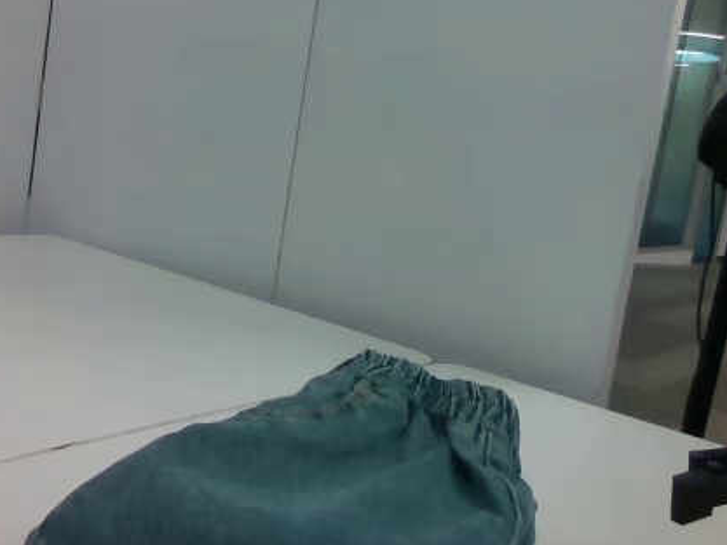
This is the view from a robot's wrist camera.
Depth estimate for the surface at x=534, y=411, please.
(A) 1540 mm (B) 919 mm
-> (B) 919 mm
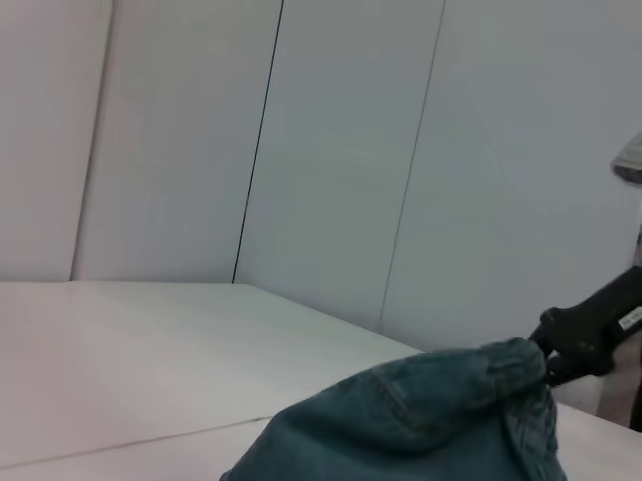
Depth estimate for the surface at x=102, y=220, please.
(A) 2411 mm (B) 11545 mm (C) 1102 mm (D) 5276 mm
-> (C) 1102 mm
